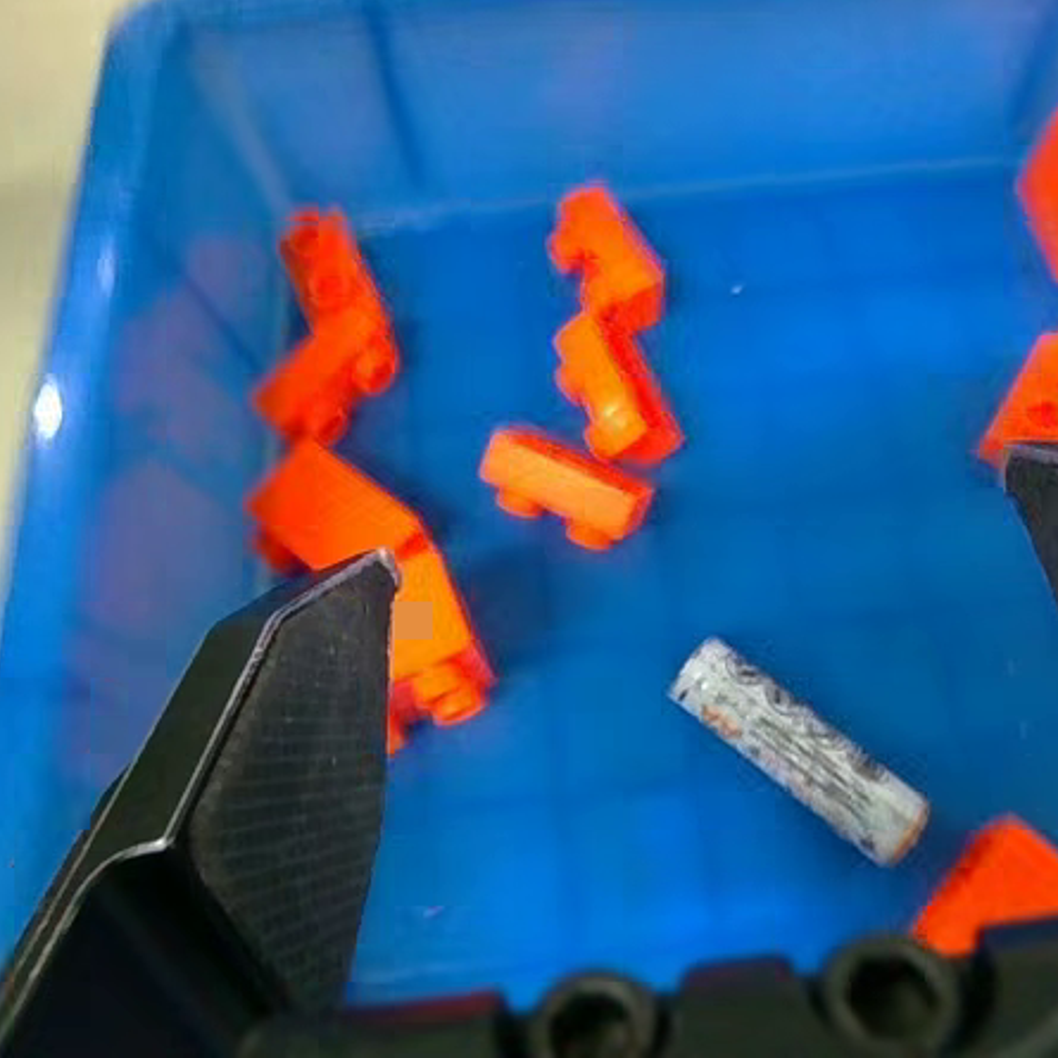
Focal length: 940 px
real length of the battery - 4.9 centimeters
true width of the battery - 1.3 centimeters
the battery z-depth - 17.2 centimeters
